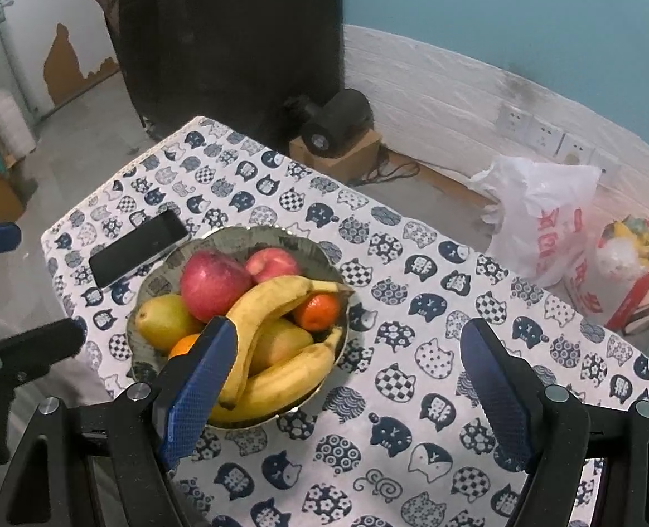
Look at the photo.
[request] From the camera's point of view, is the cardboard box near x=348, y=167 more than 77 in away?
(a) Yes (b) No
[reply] b
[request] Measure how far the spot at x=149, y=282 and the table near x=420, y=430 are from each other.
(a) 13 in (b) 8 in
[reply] a
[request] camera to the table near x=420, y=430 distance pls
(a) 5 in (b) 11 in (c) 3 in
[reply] b
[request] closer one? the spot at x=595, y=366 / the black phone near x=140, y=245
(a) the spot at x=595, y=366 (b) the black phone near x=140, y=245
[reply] a
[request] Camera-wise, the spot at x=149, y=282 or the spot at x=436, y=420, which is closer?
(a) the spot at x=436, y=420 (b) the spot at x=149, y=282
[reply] a
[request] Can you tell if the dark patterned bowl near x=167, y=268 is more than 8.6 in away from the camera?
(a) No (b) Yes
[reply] b
